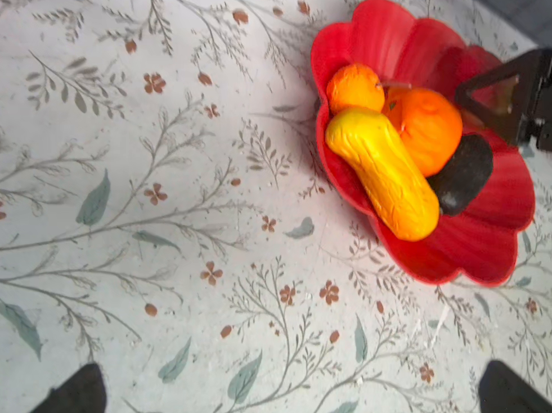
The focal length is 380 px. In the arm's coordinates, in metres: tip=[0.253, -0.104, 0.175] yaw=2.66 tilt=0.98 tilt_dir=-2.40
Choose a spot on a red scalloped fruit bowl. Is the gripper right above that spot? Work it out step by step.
Red scalloped fruit bowl: at (387, 28)
Going straight down, the gripper lands at: (165, 371)
Offset right in the image ≈ 0.163 m
Offset up in the image ≈ 0.273 m
Image right, in the arm's axes = (cos(yaw), sin(yaw)) = (cos(2.66), sin(2.66)) = (-0.886, 0.463)
Image up, in the arm's axes = (-sin(yaw), cos(yaw)) = (-0.463, -0.886)
Move = offset right · image right + offset up · image up = 0.163 · (-0.886, 0.463) + 0.273 · (-0.463, -0.886) = (-0.271, -0.166) m
New position = tip + move = (0.253, -0.104) + (-0.271, -0.166) = (-0.018, -0.270) m
Distance to move = √((-0.271)² + (-0.166)²) = 0.318 m
Lined up (within 0.02 m)? 0.318 ≥ 0.02, so no
